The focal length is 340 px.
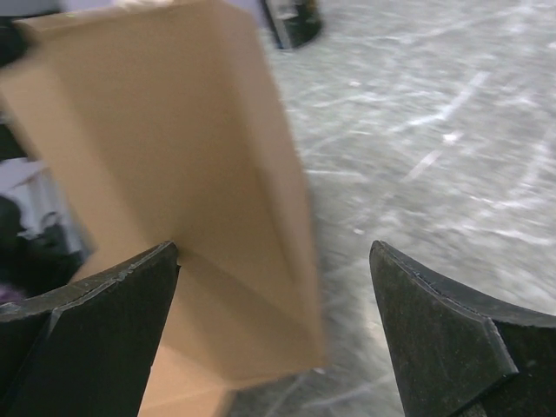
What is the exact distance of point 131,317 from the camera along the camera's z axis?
104 mm

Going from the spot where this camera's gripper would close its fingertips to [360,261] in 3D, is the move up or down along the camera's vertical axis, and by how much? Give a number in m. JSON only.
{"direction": "down", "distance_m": 0.037}

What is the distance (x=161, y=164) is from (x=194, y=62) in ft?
0.138

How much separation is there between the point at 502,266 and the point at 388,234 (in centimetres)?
10.3

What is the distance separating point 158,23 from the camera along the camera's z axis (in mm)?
117

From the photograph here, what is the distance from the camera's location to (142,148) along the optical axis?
0.136m

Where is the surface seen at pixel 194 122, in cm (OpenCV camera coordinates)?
(-3.5, -3.2, 13.2)

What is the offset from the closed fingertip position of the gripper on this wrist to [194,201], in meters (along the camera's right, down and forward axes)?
(-0.033, -0.021, -0.004)

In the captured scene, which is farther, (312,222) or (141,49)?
(312,222)

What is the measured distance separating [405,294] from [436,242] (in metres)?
0.251

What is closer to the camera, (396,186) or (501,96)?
(396,186)

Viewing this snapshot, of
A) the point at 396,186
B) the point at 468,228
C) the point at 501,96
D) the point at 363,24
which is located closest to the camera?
the point at 468,228

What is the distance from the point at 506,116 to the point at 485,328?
16.24 inches

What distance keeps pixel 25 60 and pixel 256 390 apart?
12.95 inches

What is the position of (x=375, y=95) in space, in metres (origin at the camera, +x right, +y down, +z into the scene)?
(0.128, -0.156, 0.480)

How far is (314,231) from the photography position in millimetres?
381

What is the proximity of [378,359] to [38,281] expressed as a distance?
0.416m

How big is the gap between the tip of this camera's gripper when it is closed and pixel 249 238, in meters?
0.012

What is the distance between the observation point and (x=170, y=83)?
12.5 centimetres

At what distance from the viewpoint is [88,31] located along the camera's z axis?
11.8cm

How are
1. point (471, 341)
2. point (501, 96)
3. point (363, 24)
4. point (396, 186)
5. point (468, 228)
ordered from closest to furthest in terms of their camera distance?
point (471, 341)
point (468, 228)
point (396, 186)
point (501, 96)
point (363, 24)

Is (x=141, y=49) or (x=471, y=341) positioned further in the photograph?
(x=141, y=49)

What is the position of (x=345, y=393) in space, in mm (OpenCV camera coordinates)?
(50, 154, 279)

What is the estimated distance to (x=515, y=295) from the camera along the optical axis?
0.281 metres

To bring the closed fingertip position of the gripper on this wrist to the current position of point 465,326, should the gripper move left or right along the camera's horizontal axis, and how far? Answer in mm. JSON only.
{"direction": "right", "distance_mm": 42}

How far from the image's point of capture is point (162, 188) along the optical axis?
0.143 meters

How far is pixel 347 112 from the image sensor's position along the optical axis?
47.9cm
